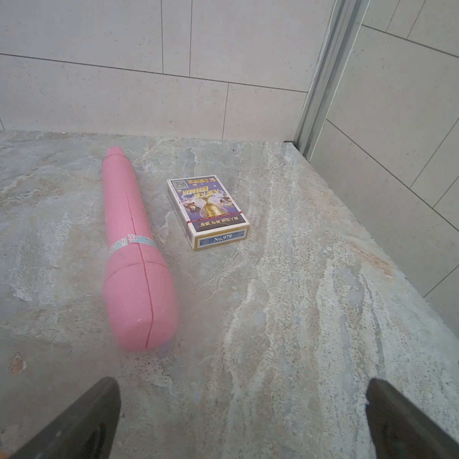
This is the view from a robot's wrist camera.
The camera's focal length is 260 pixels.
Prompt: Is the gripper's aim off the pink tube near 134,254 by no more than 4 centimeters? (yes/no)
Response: no

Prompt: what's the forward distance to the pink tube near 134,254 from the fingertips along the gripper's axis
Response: 8.8 centimeters

